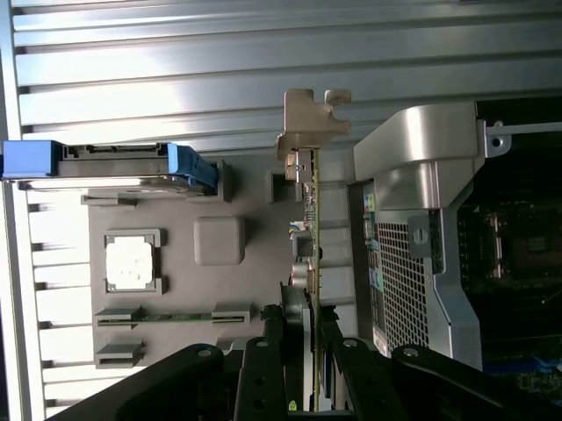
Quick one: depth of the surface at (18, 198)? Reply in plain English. From the viewpoint of this photo, the surface at (18, 198) is 34.8 cm away.
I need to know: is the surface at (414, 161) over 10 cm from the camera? yes
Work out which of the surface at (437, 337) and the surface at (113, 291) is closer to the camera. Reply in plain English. Looking at the surface at (437, 337) and the surface at (113, 291), what sits nearer the lens is the surface at (437, 337).
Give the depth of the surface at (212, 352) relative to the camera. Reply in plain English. The surface at (212, 352) appears at a camera distance of 9.7 cm.
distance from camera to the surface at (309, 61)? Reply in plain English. Looking through the camera, the surface at (309, 61) is about 35.1 cm away.
